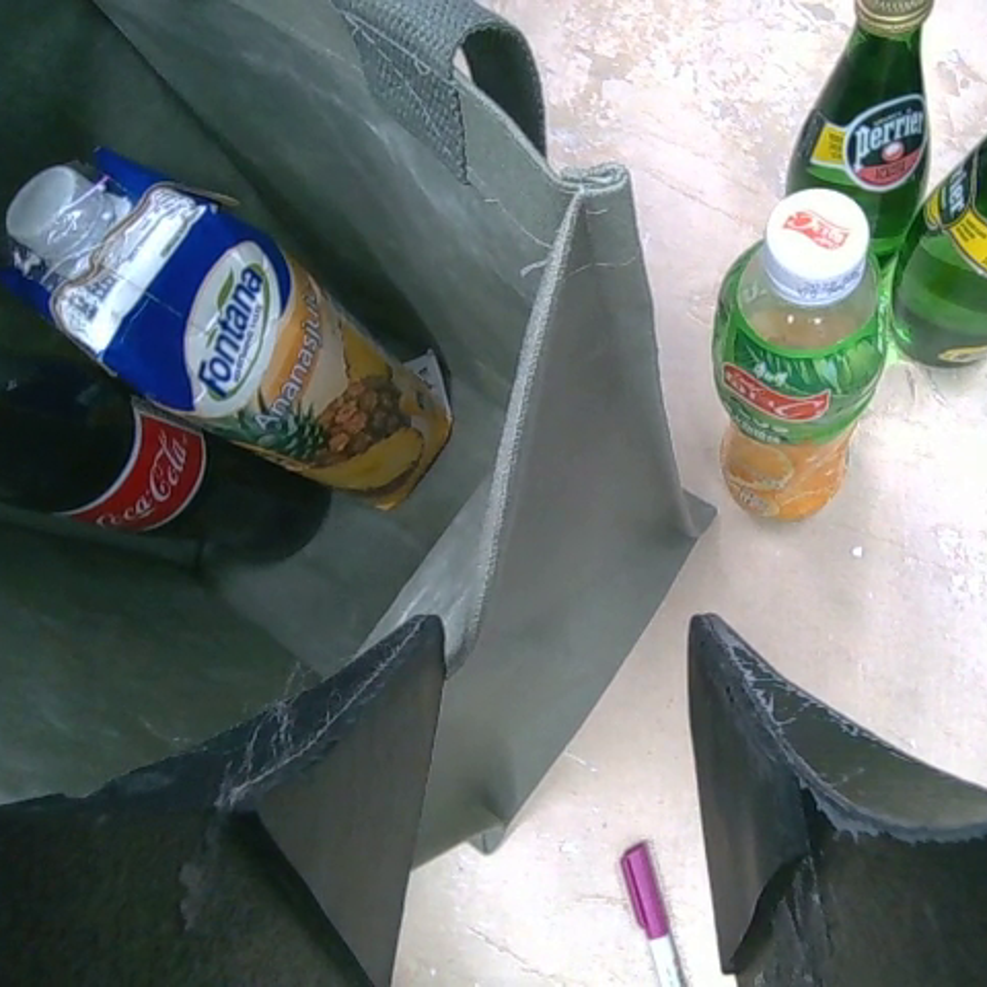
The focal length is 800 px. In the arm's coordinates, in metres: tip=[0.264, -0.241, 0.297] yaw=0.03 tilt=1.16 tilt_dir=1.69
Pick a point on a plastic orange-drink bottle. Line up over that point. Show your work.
Plastic orange-drink bottle: pixel (796, 330)
Going straight down, the gripper lands at: (699, 715)
Offset right in the image ≈ 0.052 m
Offset up in the image ≈ 0.105 m
Image right, in the arm's axes = (cos(yaw), sin(yaw)) = (cos(0.03), sin(0.03)) = (1.000, 0.030)
Image up, in the arm's axes = (-sin(yaw), cos(yaw)) = (-0.030, 1.000)
Move = offset right * image right + offset up * image up = 0.052 * (1.000, 0.030) + 0.105 * (-0.030, 1.000) = (0.049, 0.107) m
Target = tip + move = (0.264, -0.241) + (0.049, 0.107) = (0.313, -0.134) m
Distance to move = sqrt(0.049^2 + 0.107^2) = 0.118 m
Lined up before the move (within 0.02 m)? 0.118 >= 0.02, so no
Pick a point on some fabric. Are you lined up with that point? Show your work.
Fabric: pixel (545, 535)
Going straight down, the gripper lands at: (699, 715)
Offset right in the image ≈ -0.030 m
Offset up in the image ≈ 0.046 m
Image right, in the arm's axes = (cos(yaw), sin(yaw)) = (cos(0.03), sin(0.03)) = (1.000, 0.030)
Image up, in the arm's axes = (-sin(yaw), cos(yaw)) = (-0.030, 1.000)
Move = offset right * image right + offset up * image up = -0.030 * (1.000, 0.030) + 0.046 * (-0.030, 1.000) = (-0.031, 0.045) m
Target = tip + move = (0.264, -0.241) + (-0.031, 0.045) = (0.233, -0.196) m
Distance to move = sqrt((-0.031)^2 + 0.045^2) = 0.055 m
Lined up (within 0.02 m)? 0.055 >= 0.02, so no
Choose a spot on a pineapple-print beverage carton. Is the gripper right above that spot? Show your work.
Pineapple-print beverage carton: pixel (175, 293)
Going straight down, the gripper lands at: (699, 715)
Offset right in the image ≈ -0.146 m
Offset up in the image ≈ 0.123 m
Image right, in the arm's axes = (cos(yaw), sin(yaw)) = (cos(0.03), sin(0.03)) = (1.000, 0.030)
Image up, in the arm's axes = (-sin(yaw), cos(yaw)) = (-0.030, 1.000)
Move = offset right * image right + offset up * image up = -0.146 * (1.000, 0.030) + 0.123 * (-0.030, 1.000) = (-0.150, 0.119) m
Target = tip + move = (0.264, -0.241) + (-0.150, 0.119) = (0.114, -0.122) m
Distance to move = sqrt((-0.150)^2 + 0.119^2) = 0.191 m
Lined up (within 0.02 m)? 0.191 >= 0.02, so no
